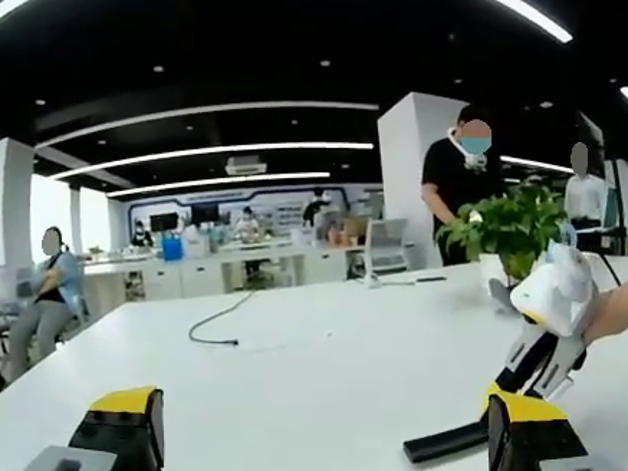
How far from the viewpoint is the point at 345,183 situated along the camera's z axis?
4998 mm

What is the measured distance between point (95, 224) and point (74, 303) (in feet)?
11.344

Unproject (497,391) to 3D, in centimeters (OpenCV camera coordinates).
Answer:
(19.8, 16.9, 25.4)

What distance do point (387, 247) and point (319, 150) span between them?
2.759 m

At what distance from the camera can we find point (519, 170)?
4239mm

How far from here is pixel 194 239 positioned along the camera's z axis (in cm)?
318.2

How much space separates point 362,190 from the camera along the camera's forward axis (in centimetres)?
493.1

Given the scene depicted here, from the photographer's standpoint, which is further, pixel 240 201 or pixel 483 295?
pixel 240 201

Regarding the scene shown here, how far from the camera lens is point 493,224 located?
0.691 metres

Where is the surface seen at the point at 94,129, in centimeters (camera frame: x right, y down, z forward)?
(-280.9, -135.7, 294.7)

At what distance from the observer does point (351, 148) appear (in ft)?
16.421

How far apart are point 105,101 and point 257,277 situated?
307.3 centimetres

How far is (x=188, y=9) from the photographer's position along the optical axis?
1.688m

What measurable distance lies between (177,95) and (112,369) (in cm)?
318.3

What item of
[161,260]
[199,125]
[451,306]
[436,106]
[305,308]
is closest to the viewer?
[451,306]

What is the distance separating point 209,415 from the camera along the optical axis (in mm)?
339

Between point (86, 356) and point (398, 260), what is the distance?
8.618ft

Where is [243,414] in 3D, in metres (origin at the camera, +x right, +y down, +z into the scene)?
(-0.096, 0.235, 0.346)

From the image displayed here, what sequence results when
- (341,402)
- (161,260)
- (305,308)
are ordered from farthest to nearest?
1. (161,260)
2. (305,308)
3. (341,402)

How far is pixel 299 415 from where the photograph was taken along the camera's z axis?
0.340m

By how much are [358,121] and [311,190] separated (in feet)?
4.483

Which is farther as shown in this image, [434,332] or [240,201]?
[240,201]

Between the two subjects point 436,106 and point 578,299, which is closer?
point 578,299
